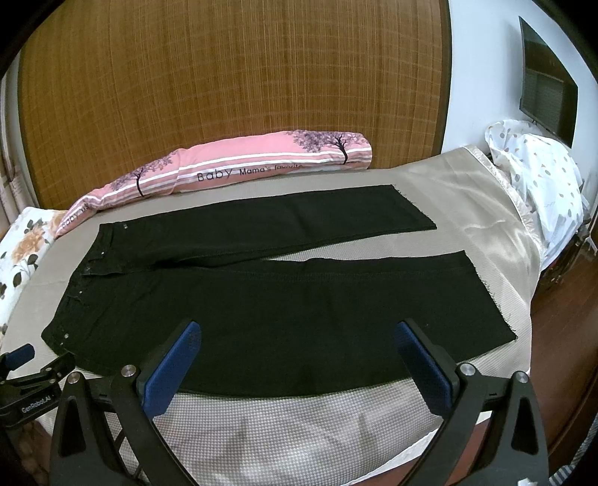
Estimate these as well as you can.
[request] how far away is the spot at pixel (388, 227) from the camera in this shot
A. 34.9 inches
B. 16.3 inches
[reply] B
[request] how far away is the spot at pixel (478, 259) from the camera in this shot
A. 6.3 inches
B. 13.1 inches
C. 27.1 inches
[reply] B
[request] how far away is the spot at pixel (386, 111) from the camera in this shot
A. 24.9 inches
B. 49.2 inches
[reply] A
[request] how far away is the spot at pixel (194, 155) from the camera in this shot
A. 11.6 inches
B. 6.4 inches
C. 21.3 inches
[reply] C
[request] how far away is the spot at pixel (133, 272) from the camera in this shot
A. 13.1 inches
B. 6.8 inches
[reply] A
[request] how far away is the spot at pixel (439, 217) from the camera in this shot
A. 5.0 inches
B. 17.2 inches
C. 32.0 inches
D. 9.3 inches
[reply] B
